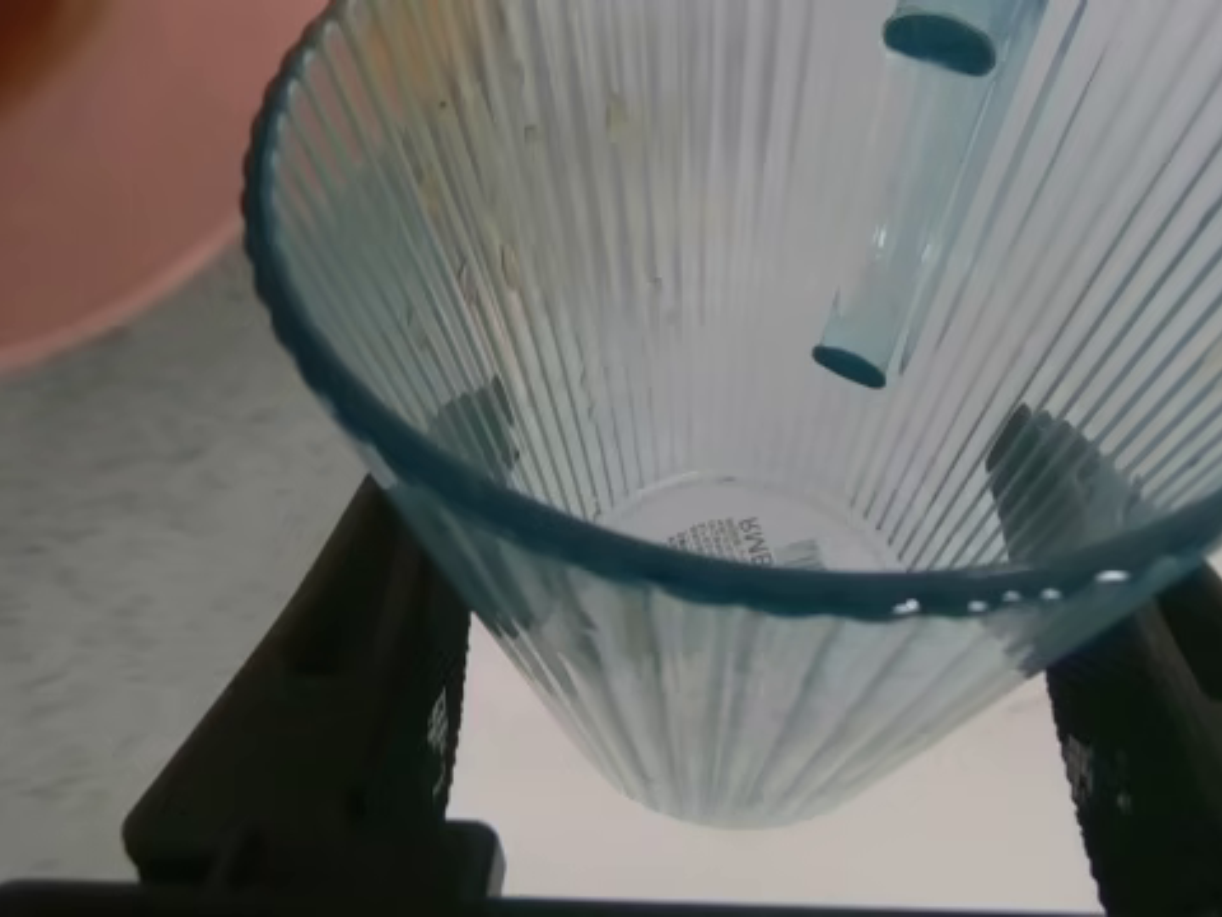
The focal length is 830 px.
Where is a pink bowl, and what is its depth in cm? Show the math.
Position in the image: (47, 225)
Endpoints: (25, 100), (161, 294)
Span in the image = √((161 - 25)² + (294 - 100)²) = 237 px
Real span ≈ 3.6 cm
Depth = focal length · real span / span in the image = 830 · 3.6 / 237 = 12.6 cm
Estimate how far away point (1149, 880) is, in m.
0.081
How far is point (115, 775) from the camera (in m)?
0.242
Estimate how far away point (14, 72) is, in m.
0.123
